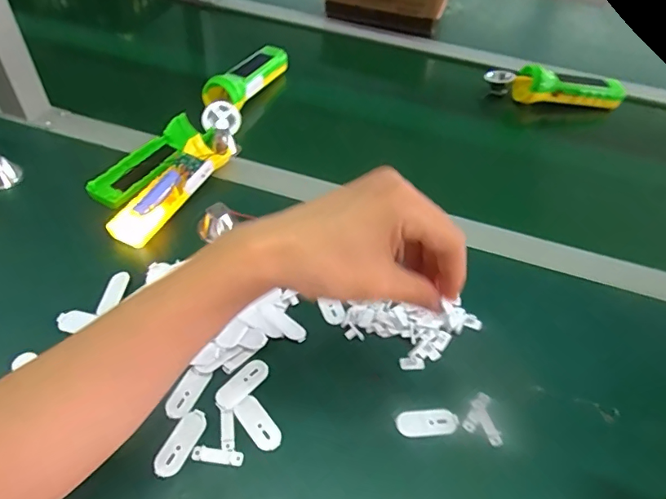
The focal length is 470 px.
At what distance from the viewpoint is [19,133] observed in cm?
57.0

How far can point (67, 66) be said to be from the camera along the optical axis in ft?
2.960

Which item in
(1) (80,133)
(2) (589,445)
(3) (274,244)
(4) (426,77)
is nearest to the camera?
(3) (274,244)

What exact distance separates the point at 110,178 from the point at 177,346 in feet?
1.079

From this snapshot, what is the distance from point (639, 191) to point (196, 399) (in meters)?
0.770

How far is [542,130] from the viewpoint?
781mm

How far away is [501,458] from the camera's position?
1.200 ft

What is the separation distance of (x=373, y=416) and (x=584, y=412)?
0.181 meters

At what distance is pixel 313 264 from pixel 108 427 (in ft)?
0.511

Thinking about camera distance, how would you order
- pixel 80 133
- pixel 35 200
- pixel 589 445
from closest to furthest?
pixel 589 445 < pixel 35 200 < pixel 80 133

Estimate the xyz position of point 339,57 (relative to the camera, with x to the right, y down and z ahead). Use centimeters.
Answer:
(1.3, -41.3, 101.2)

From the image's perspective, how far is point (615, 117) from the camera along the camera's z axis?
772 mm

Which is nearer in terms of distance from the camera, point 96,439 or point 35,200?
point 96,439

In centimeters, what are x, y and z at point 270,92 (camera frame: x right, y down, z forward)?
(-9.9, -25.0, 74.9)

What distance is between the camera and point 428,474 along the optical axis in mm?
358

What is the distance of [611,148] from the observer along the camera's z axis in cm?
77.4

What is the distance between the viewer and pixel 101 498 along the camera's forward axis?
0.326 m

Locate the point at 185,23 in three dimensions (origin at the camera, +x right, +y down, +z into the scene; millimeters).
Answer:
(-309, -475, 988)

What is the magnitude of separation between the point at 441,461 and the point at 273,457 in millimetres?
129

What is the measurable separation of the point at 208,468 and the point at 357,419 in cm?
11.8

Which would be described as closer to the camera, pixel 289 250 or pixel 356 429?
pixel 289 250

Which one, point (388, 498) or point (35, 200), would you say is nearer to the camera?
point (388, 498)

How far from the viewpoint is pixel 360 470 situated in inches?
14.07
